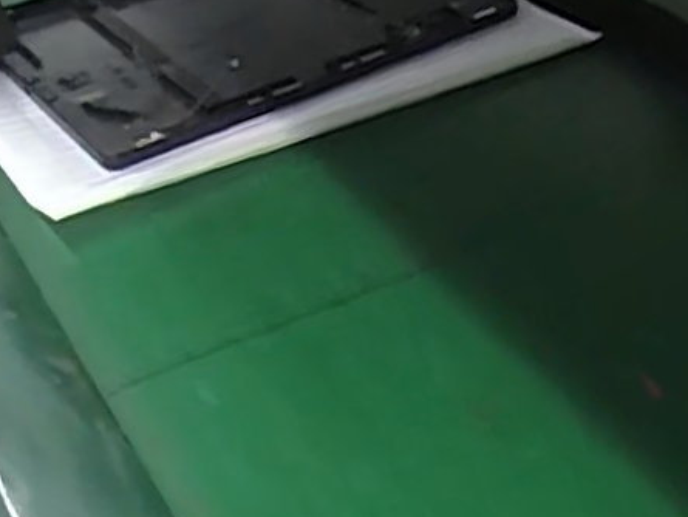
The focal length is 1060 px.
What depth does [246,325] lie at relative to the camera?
0.375 metres

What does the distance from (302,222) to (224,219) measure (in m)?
0.031

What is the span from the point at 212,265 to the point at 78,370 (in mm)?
77

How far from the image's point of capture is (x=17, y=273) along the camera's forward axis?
1.247ft

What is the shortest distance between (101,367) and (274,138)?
0.149 metres

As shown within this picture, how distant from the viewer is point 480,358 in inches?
14.39

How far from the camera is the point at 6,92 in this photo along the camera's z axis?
49.7 centimetres

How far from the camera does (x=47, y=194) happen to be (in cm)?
45.0

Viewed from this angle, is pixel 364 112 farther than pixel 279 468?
Yes

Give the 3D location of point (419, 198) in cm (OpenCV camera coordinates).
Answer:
(3.2, -2.5, 45.3)

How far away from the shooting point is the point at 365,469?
0.316m

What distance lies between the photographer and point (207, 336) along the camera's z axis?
0.369 meters

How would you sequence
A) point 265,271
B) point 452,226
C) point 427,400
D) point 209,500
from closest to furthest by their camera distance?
point 209,500, point 427,400, point 265,271, point 452,226

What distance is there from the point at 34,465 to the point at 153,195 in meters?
0.145

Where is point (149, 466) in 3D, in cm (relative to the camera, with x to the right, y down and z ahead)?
(-6.0, 6.4, 32.1)

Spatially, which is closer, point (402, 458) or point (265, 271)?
point (402, 458)

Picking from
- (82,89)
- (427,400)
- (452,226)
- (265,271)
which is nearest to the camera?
(427,400)

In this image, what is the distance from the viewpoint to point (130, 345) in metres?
0.360

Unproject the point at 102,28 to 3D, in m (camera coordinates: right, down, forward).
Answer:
(-0.120, -0.113, 0.532)

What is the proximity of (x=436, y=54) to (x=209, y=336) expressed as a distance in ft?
0.698

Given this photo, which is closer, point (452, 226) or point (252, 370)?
point (252, 370)

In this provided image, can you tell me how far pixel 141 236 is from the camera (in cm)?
41.3

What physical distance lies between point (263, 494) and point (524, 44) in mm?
296
